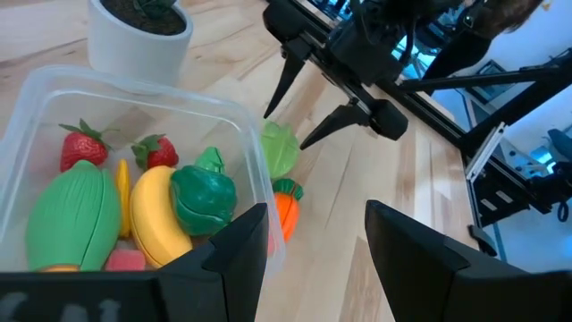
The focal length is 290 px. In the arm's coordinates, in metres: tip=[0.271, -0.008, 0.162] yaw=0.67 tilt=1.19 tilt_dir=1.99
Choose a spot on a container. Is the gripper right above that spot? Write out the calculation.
Container: pixel (259, 151)
Spot straight below the gripper: below the image
Gap right in the image ~ 0.013 m
Gap up in the image ~ 0.126 m
Image right, in the arm's axes = (cos(yaw), sin(yaw)) = (cos(0.67), sin(0.67)) = (0.784, 0.621)
Image up, in the arm's axes = (-sin(yaw), cos(yaw)) = (-0.621, 0.784)
Move = gap right * image right + gap up * image up = 0.013 * (0.784, 0.621) + 0.126 * (-0.621, 0.784) = (-0.068, 0.107) m
Target = tip + move = (0.271, -0.008) + (-0.068, 0.107) = (0.203, 0.099) m
Length of the move = sqrt((-0.068)**2 + 0.107**2) = 0.127 m
Lined up (within 0.02 m)? 0.127 >= 0.02, so no
